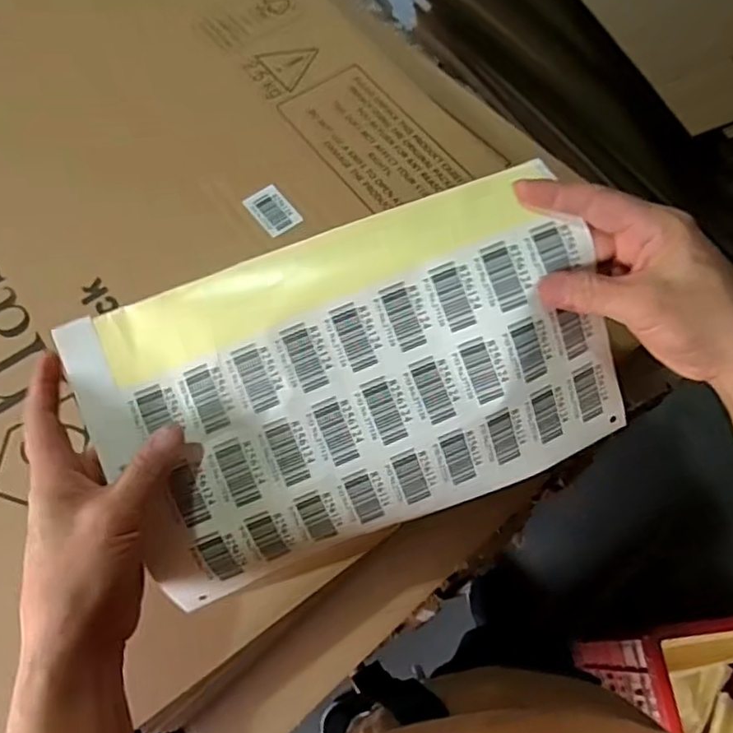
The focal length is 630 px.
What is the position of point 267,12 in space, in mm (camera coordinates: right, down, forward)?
(-93, -335, 596)

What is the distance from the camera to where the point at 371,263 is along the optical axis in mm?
368

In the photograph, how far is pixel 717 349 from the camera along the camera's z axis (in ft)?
1.036

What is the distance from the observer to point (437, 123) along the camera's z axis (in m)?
0.548

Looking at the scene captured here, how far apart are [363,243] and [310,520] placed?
164mm

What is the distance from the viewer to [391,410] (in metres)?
0.358

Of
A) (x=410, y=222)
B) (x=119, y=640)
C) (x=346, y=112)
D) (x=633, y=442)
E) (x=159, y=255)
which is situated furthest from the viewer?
(x=633, y=442)

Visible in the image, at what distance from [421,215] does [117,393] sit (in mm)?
201

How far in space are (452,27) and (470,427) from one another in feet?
4.137

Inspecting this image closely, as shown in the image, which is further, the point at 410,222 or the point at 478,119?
the point at 478,119

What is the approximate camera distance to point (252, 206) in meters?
0.517

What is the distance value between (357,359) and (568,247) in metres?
0.133

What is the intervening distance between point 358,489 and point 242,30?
0.460 m

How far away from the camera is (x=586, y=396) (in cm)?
38.2

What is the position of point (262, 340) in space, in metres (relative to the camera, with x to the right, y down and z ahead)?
(-0.058, -0.015, 0.353)

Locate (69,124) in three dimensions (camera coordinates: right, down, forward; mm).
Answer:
(-259, -211, 549)

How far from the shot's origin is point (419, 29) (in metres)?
1.522

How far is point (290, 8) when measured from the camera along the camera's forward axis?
59.8 cm

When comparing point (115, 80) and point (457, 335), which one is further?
point (115, 80)

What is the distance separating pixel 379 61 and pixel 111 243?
29.2cm

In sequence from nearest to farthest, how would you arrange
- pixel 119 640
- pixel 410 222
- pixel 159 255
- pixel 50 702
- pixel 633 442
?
pixel 50 702, pixel 119 640, pixel 410 222, pixel 159 255, pixel 633 442

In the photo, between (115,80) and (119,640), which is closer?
(119,640)

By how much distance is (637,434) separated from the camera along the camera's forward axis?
42.64 inches
